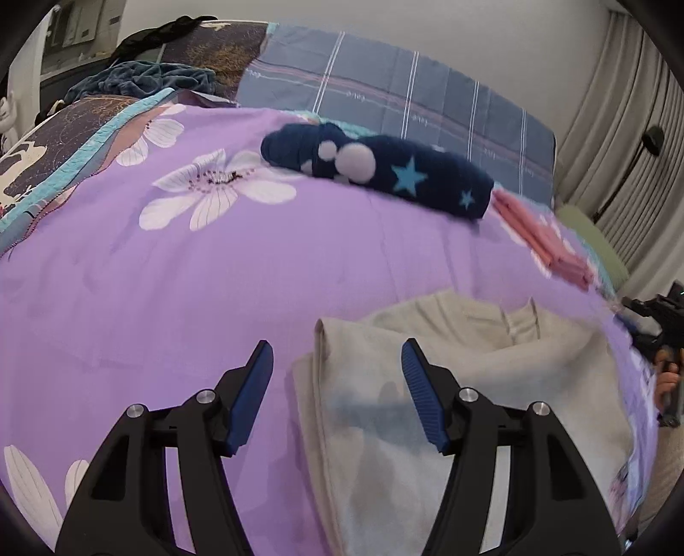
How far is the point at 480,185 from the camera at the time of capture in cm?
34.0

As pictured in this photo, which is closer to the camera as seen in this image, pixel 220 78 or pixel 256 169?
pixel 256 169

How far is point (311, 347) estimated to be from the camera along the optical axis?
174 millimetres

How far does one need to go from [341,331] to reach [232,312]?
8.2 cm

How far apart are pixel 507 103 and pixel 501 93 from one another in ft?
0.54

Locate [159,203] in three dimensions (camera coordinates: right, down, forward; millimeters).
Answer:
(-223, -94, 262)

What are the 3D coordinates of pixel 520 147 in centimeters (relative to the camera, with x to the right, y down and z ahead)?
(84.5, -61.9, 91.6)

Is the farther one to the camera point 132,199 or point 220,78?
point 220,78

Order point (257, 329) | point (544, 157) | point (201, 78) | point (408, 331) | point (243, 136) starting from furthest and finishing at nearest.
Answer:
point (544, 157)
point (201, 78)
point (243, 136)
point (408, 331)
point (257, 329)

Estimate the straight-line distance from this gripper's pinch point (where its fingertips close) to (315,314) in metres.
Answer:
0.07

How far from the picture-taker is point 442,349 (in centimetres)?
19.2

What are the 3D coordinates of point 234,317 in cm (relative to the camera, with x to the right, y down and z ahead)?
(-7.5, 2.7, 17.8)

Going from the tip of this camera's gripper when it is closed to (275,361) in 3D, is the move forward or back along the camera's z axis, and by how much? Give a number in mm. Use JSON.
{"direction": "forward", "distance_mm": 31}

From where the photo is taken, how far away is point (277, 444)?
4.97 inches

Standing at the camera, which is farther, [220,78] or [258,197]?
[220,78]

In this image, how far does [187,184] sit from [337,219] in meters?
0.22

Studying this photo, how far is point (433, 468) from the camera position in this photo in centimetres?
11.9

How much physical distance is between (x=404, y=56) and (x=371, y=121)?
388mm

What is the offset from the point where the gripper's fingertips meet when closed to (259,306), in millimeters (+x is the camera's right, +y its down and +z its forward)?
(-59, -15, 59)

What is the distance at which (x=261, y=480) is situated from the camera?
108 mm

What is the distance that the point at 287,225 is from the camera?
26.3 centimetres

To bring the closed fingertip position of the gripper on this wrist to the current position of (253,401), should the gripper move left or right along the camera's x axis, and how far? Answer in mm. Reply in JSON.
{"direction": "left", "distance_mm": 32}

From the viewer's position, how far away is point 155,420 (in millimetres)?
62

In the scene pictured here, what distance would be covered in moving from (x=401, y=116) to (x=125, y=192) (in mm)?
869

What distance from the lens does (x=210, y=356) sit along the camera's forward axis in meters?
0.15

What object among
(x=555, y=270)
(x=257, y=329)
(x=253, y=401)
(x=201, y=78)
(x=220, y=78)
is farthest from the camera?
(x=220, y=78)

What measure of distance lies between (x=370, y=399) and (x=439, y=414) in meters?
0.07
